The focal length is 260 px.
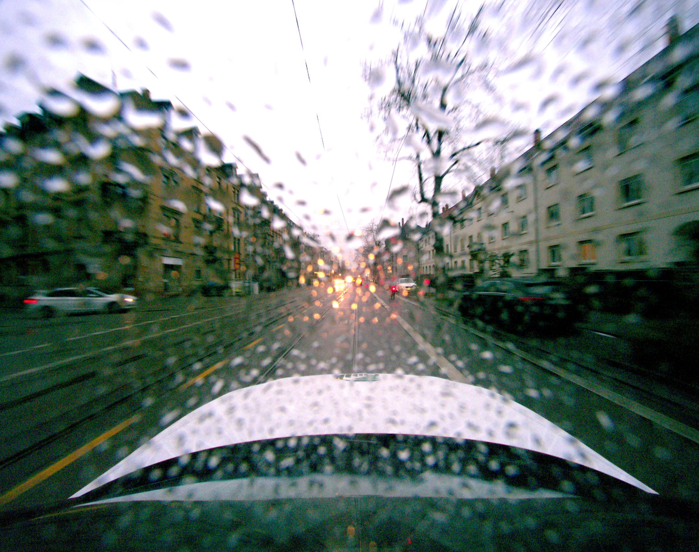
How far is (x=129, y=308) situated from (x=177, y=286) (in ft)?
33.5

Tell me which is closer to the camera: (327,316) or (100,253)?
(327,316)

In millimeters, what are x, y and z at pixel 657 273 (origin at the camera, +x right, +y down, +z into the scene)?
(9631, -12, 8311)

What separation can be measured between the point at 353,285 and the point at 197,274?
2613 cm

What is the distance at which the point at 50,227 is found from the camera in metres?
23.2

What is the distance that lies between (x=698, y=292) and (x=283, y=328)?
38.0 ft

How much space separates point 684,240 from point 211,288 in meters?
33.5

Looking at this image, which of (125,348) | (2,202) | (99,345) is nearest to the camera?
(125,348)

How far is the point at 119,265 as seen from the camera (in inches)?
754

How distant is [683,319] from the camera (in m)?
4.15

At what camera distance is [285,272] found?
194 feet

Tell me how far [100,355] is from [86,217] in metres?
22.7

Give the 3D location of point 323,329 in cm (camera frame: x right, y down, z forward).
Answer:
(-96, 169, 811)

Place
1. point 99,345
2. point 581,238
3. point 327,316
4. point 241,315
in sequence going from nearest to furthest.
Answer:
point 99,345
point 327,316
point 241,315
point 581,238

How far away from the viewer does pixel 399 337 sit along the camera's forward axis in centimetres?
670

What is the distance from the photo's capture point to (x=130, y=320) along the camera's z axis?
12.3 meters

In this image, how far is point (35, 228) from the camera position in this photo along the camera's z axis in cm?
2417

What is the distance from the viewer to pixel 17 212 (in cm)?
2547

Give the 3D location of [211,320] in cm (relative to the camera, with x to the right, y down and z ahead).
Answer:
(-608, 191, 1109)

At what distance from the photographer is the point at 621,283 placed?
30.8 feet

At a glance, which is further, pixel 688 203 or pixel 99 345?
pixel 688 203

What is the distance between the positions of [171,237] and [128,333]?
18.7 metres

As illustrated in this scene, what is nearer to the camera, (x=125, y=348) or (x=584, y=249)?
(x=125, y=348)
